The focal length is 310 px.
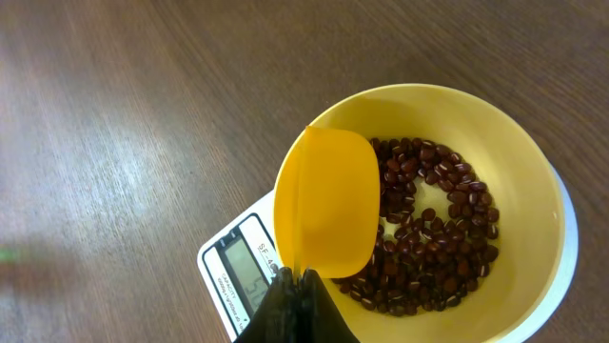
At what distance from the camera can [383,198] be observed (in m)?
0.17

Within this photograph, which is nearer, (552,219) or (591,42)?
(552,219)

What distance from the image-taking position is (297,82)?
27.3 centimetres

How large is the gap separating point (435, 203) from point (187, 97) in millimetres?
246

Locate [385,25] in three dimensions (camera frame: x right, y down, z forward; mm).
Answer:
(73, -126, 267)

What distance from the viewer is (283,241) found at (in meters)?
0.14

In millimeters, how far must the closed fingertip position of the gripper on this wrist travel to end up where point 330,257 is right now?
16

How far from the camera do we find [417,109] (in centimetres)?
15.8

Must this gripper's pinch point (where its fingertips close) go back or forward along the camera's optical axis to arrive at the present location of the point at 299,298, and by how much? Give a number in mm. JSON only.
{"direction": "back", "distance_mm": 18}

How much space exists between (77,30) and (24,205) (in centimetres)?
23.0

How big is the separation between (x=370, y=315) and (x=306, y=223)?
0.249 feet

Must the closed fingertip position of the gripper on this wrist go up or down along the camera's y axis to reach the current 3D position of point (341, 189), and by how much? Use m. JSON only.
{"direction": "up", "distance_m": 0.028}

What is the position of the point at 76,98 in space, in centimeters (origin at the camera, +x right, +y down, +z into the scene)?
(-25.9, -8.3, 35.2)

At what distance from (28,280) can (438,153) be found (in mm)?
373

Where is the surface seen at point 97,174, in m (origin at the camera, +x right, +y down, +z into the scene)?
(-0.204, 0.004, 0.306)

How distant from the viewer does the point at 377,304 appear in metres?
0.15

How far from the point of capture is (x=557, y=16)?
0.746ft

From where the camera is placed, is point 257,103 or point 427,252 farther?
point 257,103

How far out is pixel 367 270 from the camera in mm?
163

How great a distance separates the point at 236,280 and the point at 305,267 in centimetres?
12.8

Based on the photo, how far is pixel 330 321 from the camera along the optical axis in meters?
0.06

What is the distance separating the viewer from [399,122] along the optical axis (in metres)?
0.17

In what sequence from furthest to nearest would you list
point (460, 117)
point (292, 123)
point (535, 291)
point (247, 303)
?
point (292, 123) → point (247, 303) → point (460, 117) → point (535, 291)

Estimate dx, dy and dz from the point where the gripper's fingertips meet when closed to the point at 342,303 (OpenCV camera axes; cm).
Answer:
(2.0, 3.1, 5.9)

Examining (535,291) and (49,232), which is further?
(49,232)

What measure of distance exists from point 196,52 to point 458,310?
12.44 inches

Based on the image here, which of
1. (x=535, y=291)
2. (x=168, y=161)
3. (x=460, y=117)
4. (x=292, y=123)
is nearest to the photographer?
(x=535, y=291)
